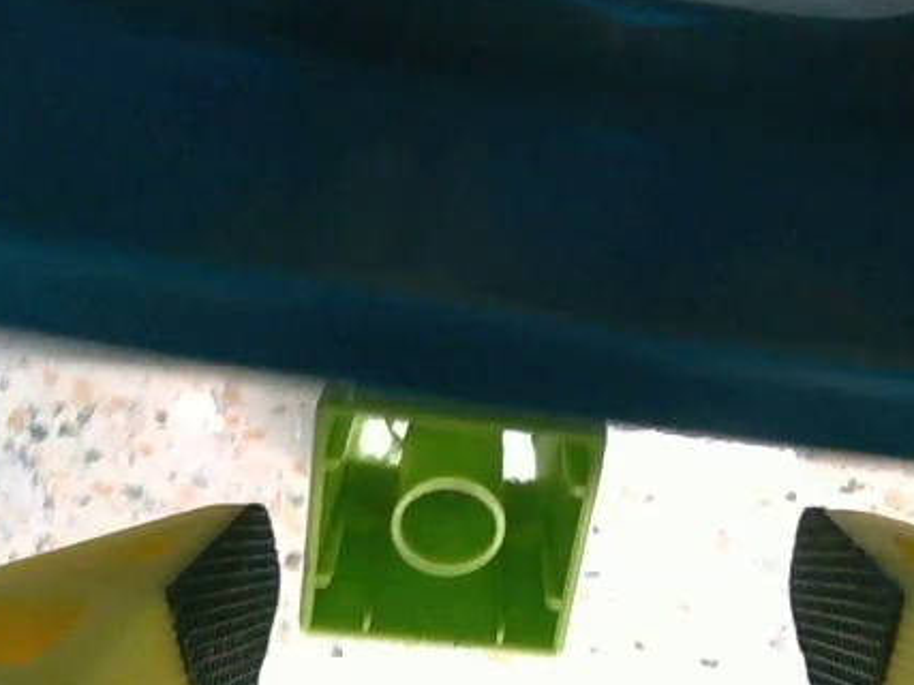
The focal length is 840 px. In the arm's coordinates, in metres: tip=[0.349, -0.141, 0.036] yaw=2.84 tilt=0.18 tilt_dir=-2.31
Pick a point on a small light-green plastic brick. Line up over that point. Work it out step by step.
Small light-green plastic brick: at (454, 527)
Spot straight below the gripper: (530, 520)
Gap right in the picture ≈ -0.009 m
Gap up in the picture ≈ -0.002 m
Picture right, in the arm's axes = (cos(yaw), sin(yaw)) = (cos(2.84), sin(2.84)) = (-0.955, 0.297)
Picture up, in the arm's axes = (-sin(yaw), cos(yaw)) = (-0.297, -0.955)
Move = gap right × picture right + gap up × picture up = -0.009 × (-0.955, 0.297) + (-0.002) × (-0.297, -0.955) = (0.009, -0.001) m
Goal = tip + move = (0.349, -0.141) + (0.009, -0.001) = (0.358, -0.142) m
Distance to move = √(0.009² + (-0.001)²) = 0.009 m
Already lined up (within 0.02 m)? 0.009 < 0.02, so yes
